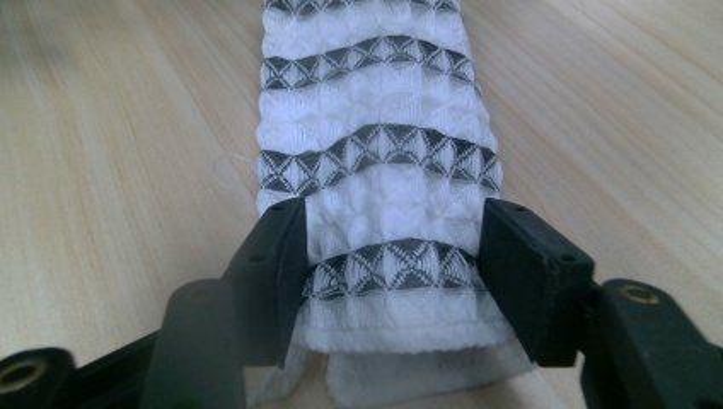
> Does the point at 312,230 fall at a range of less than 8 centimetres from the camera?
Nope
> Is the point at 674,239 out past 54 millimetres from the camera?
Yep
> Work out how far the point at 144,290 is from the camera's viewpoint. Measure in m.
0.114 metres
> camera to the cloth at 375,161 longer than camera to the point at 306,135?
Nope
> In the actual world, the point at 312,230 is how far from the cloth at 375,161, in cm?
2.6 centimetres
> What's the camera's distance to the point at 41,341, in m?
0.107 metres
